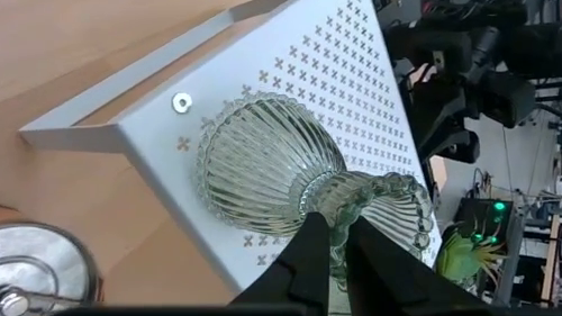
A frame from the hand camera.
1. Which has the larger depth value, the surface at x=544, y=159 or the surface at x=30, y=1? Answer in a sentence.
The surface at x=544, y=159 is more distant.
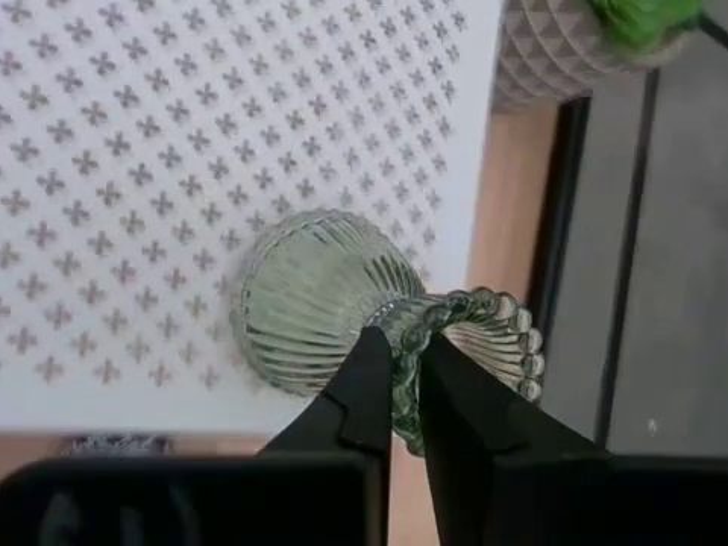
2. Which has the larger depth value, the surface at x=715, y=81 or the surface at x=345, y=73? Answer in a sentence.
The surface at x=715, y=81 is more distant.
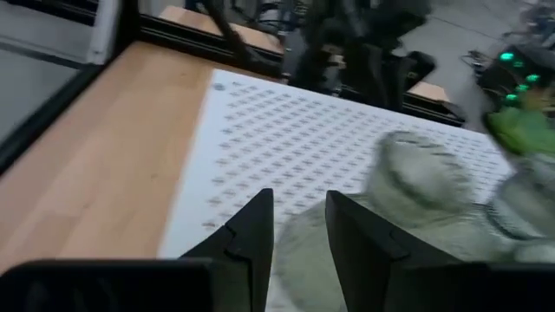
3. Which has the larger depth value, the surface at x=201, y=104 or the surface at x=163, y=147? Answer in a sentence.
The surface at x=201, y=104 is more distant.
